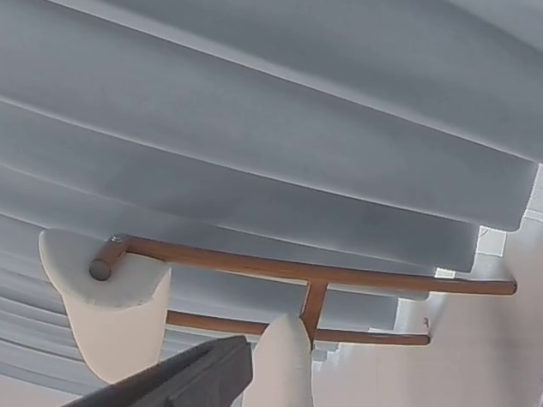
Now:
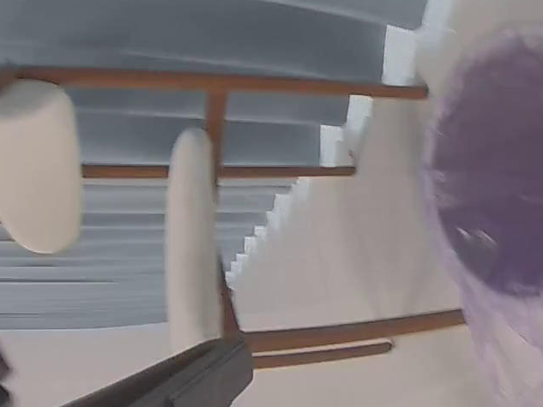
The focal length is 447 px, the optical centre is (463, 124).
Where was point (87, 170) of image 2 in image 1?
[171, 317]
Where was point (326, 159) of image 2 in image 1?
[400, 326]
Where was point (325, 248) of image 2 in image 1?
[386, 406]
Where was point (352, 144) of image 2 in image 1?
[428, 313]
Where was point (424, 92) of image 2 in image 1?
[512, 288]
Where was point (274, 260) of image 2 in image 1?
[328, 397]
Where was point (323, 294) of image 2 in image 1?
out of view
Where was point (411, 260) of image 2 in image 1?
out of view
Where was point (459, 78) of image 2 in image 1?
out of view
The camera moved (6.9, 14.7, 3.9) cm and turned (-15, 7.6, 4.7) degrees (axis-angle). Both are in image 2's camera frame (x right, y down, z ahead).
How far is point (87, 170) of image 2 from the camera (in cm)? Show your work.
Same point in image 1: (171, 317)
Lens distortion: too large to triangulate
Depth ≈ 67.3 cm
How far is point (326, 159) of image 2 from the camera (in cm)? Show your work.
Same point in image 1: (400, 326)
Lens distortion: too large to triangulate
Depth ≈ 115.5 cm
